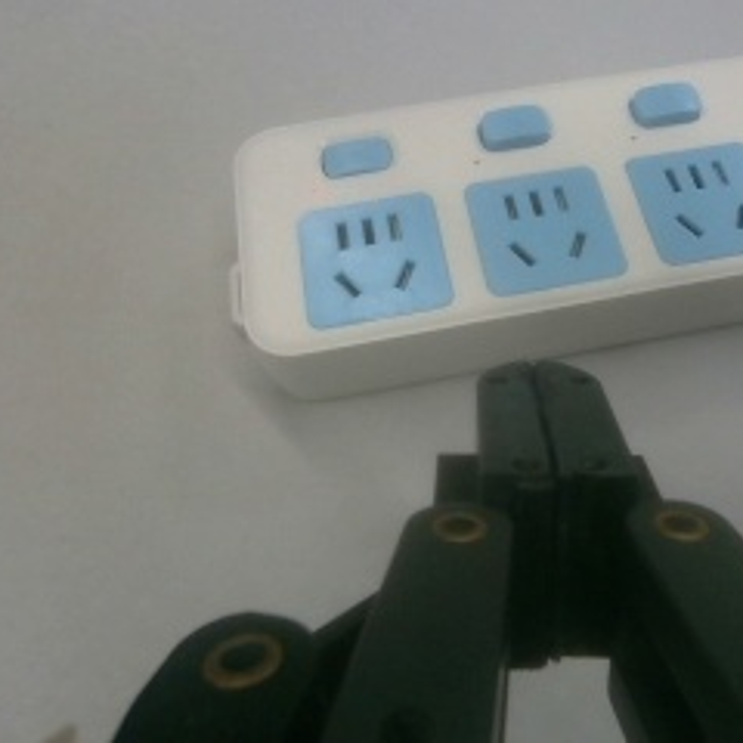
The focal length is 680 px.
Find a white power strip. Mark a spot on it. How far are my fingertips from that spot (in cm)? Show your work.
Where the fingertips would meet: at (525, 410), depth: about 11.2 cm
White power strip: at (552, 221), depth: about 16.6 cm
Ahead = object depth - fingertip depth = 16.6 - 11.2 = 5.4 cm
Right of the fingertips: about 1.1 cm
Down from the fingertips: about -4.3 cm
Distance = sqrt(ahead^2 + right^2 + down^2) = sqrt(5.4^2 + 1.1^2 + (-4.3)^2) = 7.0 cm
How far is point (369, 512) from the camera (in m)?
0.17
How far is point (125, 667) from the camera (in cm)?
15.1
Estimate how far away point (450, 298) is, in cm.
15.7
